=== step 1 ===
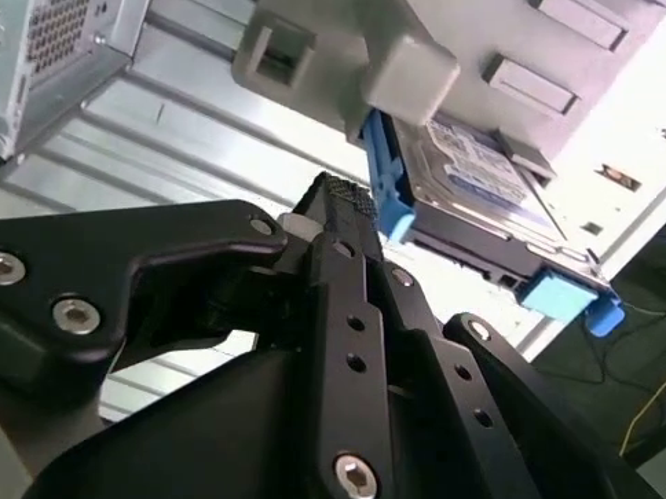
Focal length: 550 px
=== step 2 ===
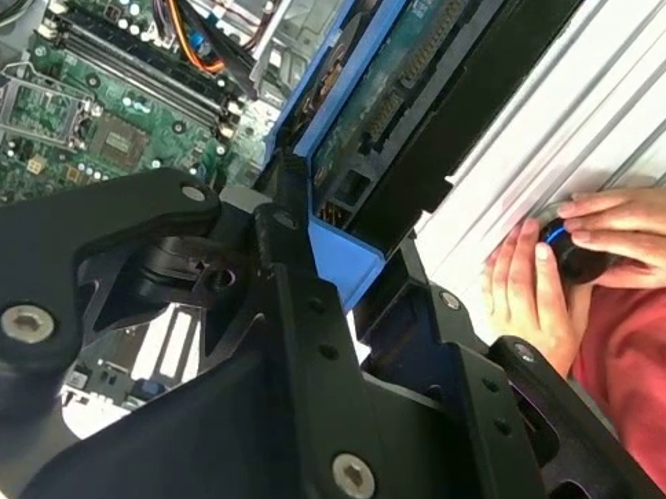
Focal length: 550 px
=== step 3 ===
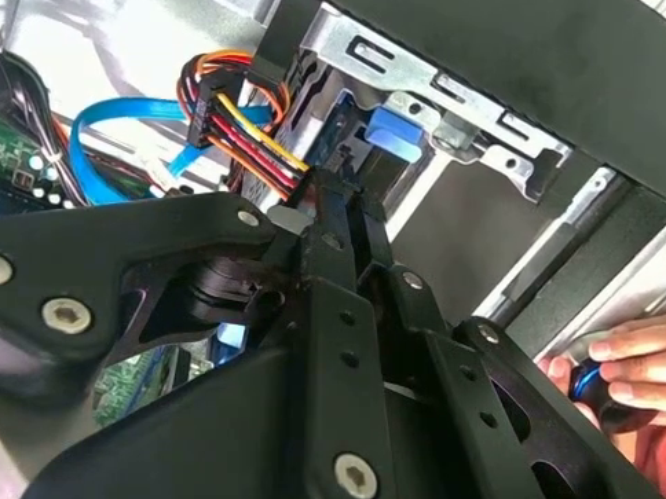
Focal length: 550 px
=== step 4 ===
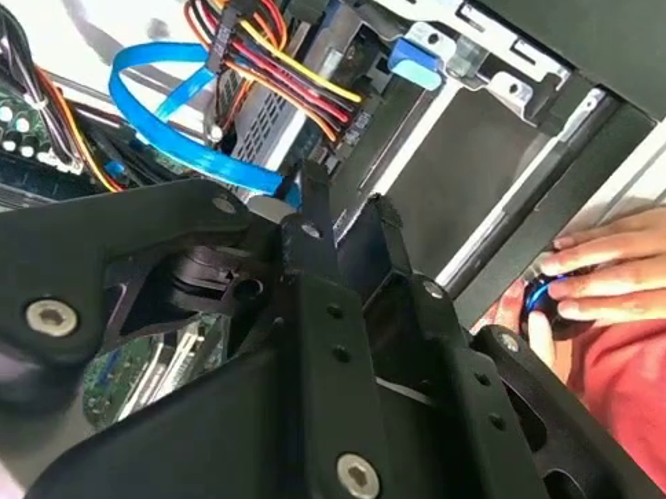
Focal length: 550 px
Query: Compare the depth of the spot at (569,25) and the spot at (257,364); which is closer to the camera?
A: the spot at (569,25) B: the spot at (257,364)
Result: B
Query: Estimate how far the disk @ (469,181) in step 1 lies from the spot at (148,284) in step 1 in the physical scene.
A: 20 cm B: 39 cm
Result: A
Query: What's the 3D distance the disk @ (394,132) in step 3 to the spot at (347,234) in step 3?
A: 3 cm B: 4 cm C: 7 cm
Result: B
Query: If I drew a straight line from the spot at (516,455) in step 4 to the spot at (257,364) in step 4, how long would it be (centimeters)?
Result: 4 cm
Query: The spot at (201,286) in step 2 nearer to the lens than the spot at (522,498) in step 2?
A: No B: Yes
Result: A
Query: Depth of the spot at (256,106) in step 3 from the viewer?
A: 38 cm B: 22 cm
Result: B
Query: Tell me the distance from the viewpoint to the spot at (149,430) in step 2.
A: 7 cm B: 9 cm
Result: A
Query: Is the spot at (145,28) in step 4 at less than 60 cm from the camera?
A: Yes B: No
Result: A
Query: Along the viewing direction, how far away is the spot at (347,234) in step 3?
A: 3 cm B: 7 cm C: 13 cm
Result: C
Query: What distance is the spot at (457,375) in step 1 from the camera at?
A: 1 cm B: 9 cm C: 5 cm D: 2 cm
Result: B
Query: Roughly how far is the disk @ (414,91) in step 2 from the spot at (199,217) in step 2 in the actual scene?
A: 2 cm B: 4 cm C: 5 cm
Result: C
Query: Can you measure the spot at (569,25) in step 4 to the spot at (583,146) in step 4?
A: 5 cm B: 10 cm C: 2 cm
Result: A
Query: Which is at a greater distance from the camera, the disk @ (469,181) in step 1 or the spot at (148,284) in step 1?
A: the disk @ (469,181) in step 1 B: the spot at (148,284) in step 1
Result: A
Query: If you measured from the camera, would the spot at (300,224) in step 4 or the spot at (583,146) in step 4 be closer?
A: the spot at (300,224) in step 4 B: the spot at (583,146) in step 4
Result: A
